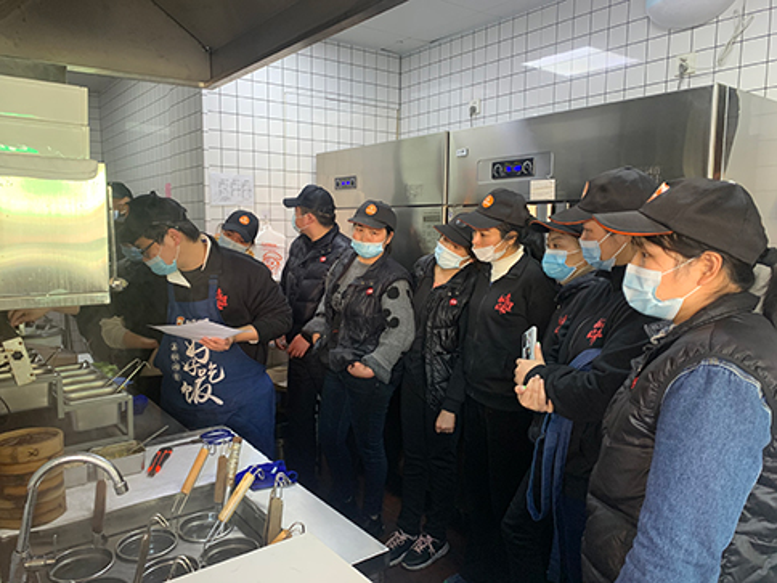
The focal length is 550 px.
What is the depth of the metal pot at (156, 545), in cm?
132.8
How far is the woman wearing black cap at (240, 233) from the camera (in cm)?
360.2
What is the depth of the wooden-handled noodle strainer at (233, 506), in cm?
131.0
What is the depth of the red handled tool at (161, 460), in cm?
168.5
